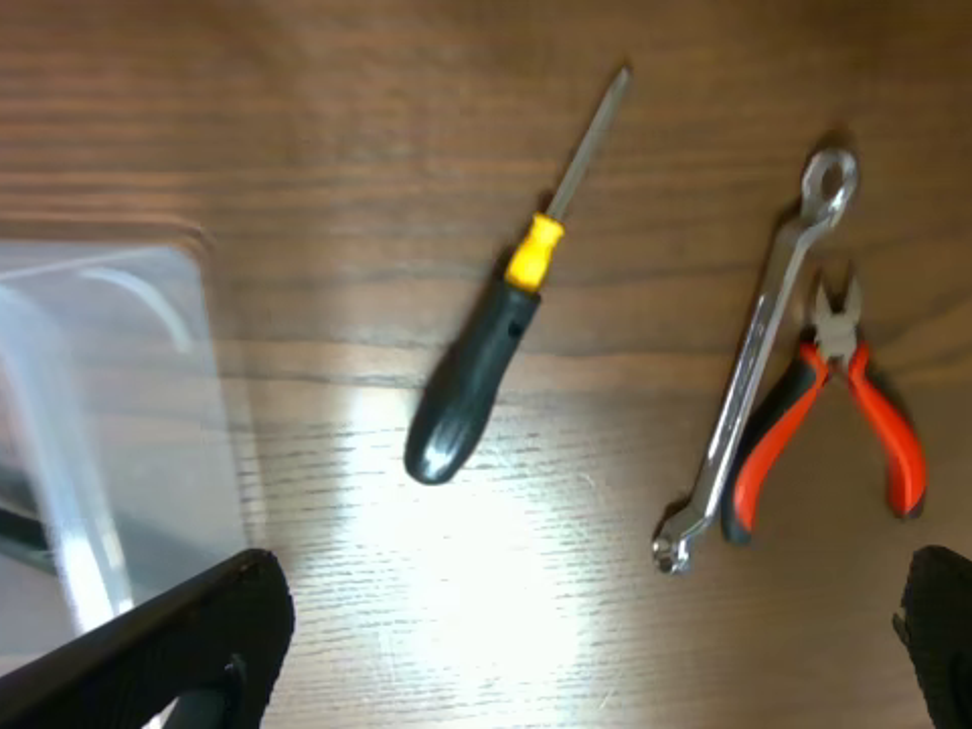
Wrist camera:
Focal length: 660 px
**Question:** from the fingertips, is the container at pixel (84, 397) under 12 cm away
(Y/N)
**Answer:** N

**Question:** my fingertips and the pliers at pixel (835, 347), less than 10 cm apart? (Y/N)
**Answer:** N

**Question:** how much further does the gripper need to advance to be level with the yellow-handled screwdriver at pixel (452, 416)
Use centimetres. Leave out the unit.
**Answer:** 11.8

**Question:** What lateral correction lines the TCP up with the yellow-handled screwdriver at pixel (452, 416) in centimetres?
**Answer:** left by 4.4

